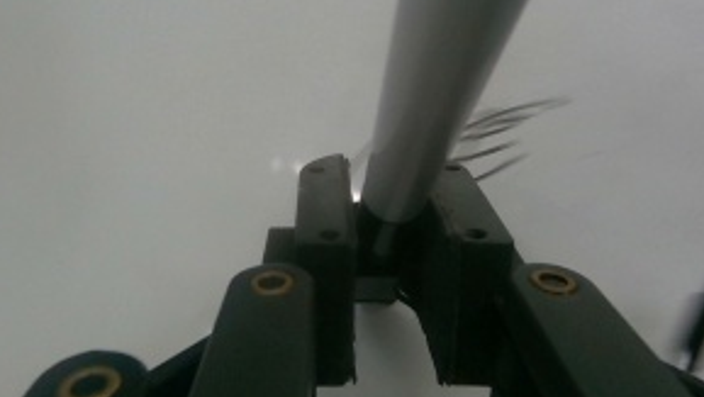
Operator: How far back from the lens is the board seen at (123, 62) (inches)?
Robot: 6.8
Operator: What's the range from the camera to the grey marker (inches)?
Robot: 2.0
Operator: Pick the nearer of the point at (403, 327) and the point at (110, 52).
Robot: point at (403, 327)
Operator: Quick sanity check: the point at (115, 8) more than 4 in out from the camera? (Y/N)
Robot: Y
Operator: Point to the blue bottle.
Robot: not in the image
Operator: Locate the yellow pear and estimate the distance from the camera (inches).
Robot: not found
